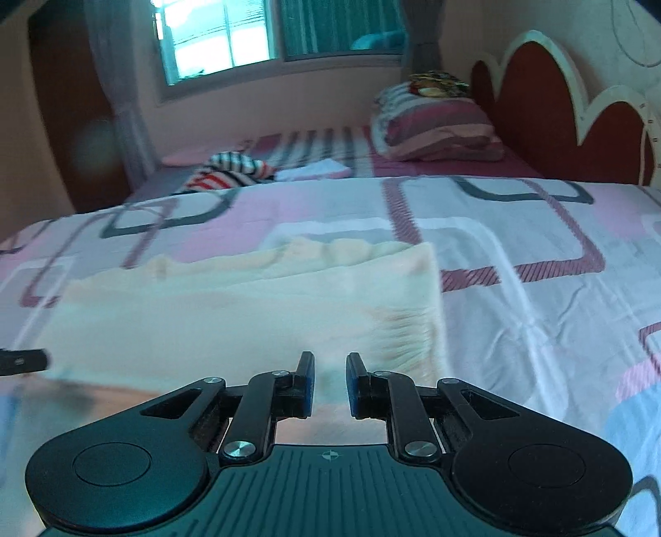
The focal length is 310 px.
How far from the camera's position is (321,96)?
1587 mm

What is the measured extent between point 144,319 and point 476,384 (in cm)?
27.9

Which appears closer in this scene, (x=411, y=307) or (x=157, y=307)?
(x=411, y=307)

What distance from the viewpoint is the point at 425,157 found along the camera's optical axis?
111.8 cm

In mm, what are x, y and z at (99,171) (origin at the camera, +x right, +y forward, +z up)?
(-1766, 1737, 869)

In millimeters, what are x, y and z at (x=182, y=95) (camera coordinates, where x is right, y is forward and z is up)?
(-968, 1551, 1234)

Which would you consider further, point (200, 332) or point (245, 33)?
point (245, 33)

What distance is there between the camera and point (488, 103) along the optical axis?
125.0 centimetres

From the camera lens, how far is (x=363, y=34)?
5.057 feet

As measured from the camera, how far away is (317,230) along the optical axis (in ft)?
1.07

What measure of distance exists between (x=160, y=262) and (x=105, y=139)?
2175 millimetres

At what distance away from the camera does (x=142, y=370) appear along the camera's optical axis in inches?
7.98

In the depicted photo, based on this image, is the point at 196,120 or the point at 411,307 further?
the point at 196,120

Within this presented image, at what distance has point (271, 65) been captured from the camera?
1.48 metres

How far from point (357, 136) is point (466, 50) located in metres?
0.92

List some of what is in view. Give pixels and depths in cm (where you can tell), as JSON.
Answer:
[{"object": "window", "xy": [231, 37]}, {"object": "striped garment", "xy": [231, 167], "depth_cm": 86.5}, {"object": "red headboard", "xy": [549, 98], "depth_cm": 78.1}, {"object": "white folded cloth", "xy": [313, 169], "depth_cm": 106.8}]

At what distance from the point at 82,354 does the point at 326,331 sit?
233 millimetres

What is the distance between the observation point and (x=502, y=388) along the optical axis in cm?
17.3
